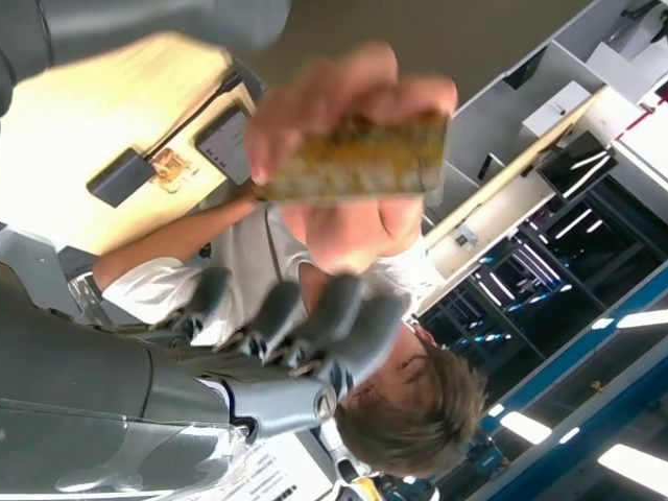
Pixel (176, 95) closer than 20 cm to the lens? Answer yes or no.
no
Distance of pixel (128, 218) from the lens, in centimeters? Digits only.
56.5
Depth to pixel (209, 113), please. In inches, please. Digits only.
20.4
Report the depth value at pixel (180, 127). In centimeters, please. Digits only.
49.6
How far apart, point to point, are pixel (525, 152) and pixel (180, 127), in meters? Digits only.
2.311
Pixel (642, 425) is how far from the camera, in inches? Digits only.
126.0
